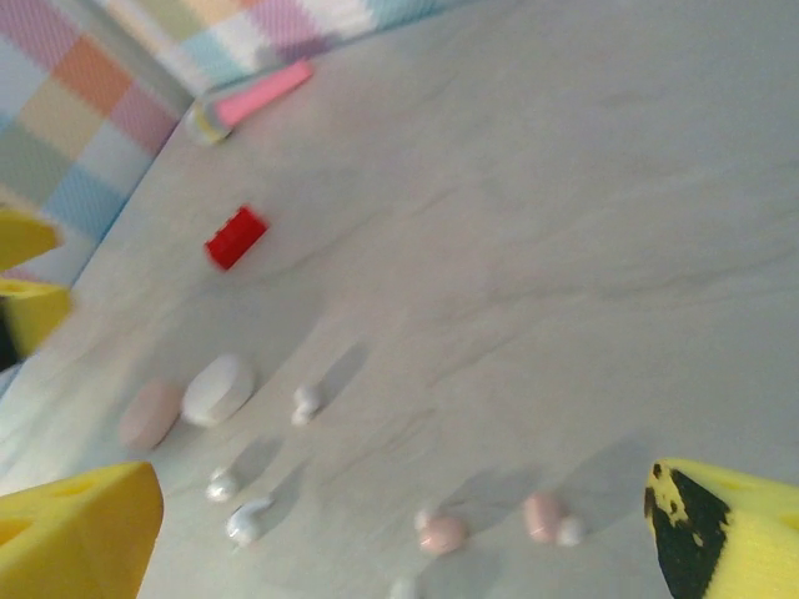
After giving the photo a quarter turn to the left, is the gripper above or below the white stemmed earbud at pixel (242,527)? above
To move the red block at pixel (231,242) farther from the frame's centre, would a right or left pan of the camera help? right
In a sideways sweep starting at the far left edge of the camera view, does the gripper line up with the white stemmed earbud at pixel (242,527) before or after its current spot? before
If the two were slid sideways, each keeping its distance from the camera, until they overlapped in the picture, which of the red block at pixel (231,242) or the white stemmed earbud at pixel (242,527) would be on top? the white stemmed earbud
